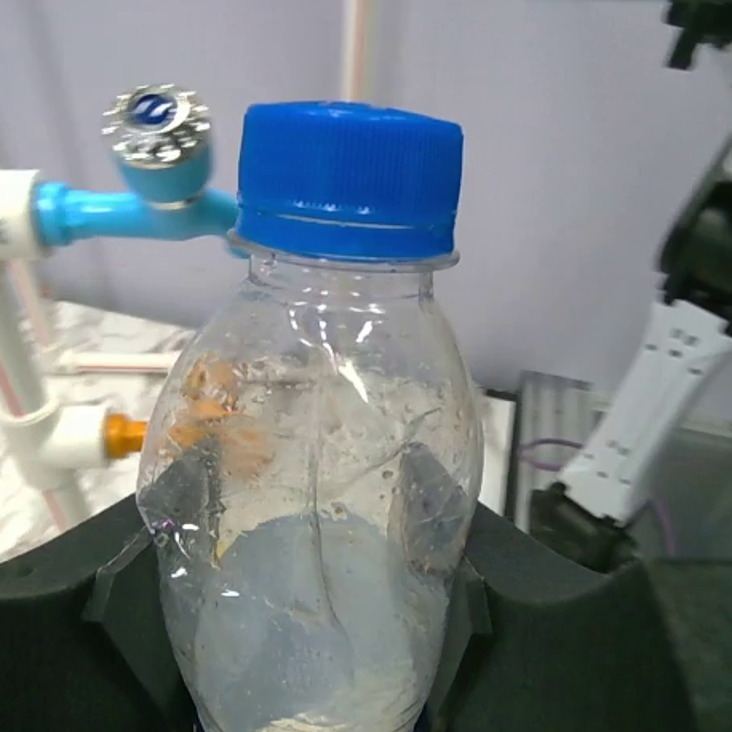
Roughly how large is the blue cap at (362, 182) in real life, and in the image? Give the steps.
Physical span ≈ 2.8 cm
Opposite edges: (240, 171), (458, 191)
Span in the image = √((458 − 240)² + (191 − 171)²) = 219 px
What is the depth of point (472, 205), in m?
0.73
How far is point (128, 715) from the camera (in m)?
0.07
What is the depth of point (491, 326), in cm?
84.1
